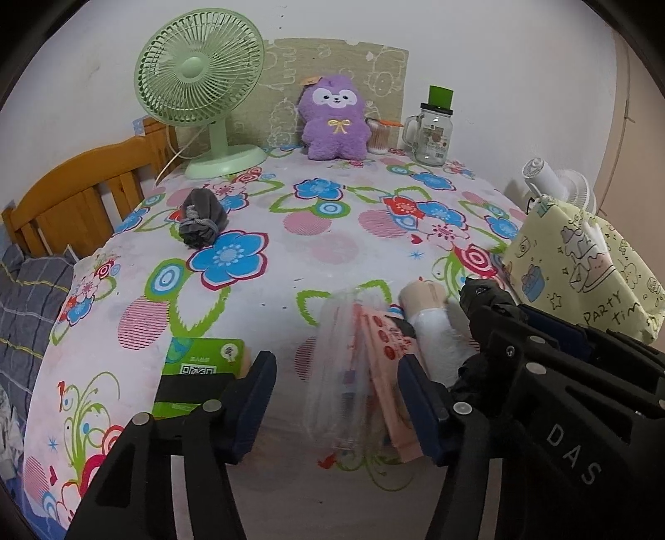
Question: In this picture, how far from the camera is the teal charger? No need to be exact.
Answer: I can't find the teal charger in this picture.

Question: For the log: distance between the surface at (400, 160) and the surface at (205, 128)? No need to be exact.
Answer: ~46 cm.

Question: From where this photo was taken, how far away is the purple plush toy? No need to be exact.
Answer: ~41 cm.

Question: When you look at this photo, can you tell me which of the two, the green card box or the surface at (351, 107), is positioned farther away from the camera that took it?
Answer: The surface at (351, 107).

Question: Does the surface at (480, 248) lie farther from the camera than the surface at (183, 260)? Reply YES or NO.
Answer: YES.

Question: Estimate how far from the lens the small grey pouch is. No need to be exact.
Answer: ~22 cm.

